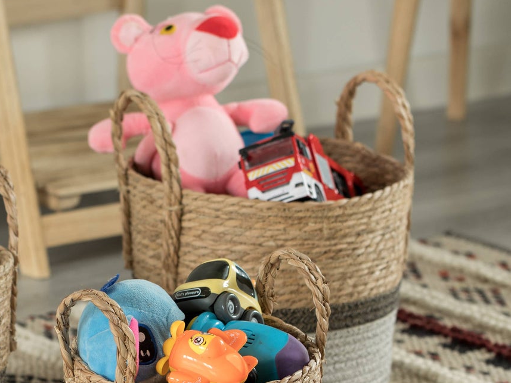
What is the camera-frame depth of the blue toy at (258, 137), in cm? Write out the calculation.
Edge pixels: (243, 142), (273, 131)
True size parallel to the image plane ≈ 3.6 cm
Size in pixels = √((273 − 243)² + (142 − 131)²) = 32 px
Focal length ≈ 3300 px
Depth = focal length × true size / size in pixels = 3300 × 3.6 / 32 = 371.2 cm
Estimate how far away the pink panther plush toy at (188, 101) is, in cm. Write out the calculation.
Edge pixels: (214, 5), (214, 193)
True size parallel to the image plane ≈ 20.5 cm
Size in pixels = 193 − 5 = 188 px
Depth = focal length × true size / size in pixels = 3300 × 20.5 / 188 = 359.8 cm
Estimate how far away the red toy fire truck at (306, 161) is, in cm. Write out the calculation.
Edge pixels: (244, 182), (361, 182)
True size parallel to the image plane ≈ 12.3 cm
Size in pixels = 361 − 244 = 117 px
Depth = focal length × true size / size in pixels = 3300 × 12.3 / 117 = 346.9 cm
